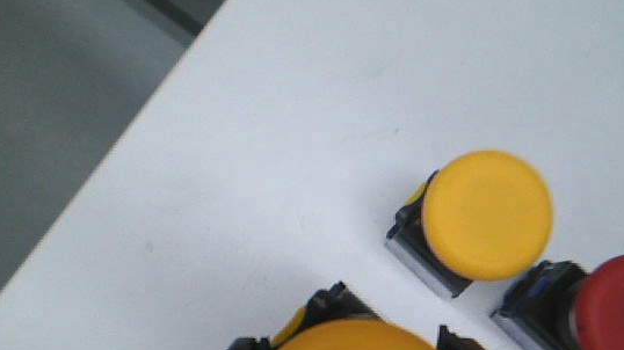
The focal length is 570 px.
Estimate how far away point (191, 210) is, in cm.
23.4
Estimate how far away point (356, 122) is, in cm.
24.5
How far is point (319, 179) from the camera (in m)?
0.241
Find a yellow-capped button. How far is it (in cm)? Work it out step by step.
Position in the image: (486, 213)
Opposite edges: (422, 215), (551, 215)
Size in the image = 551 - 422 = 129 px
Physical size ~ 3.8 cm
Distance = focal length * physical size / size in the image = 570 * 3.8 / 129 = 16.8 cm
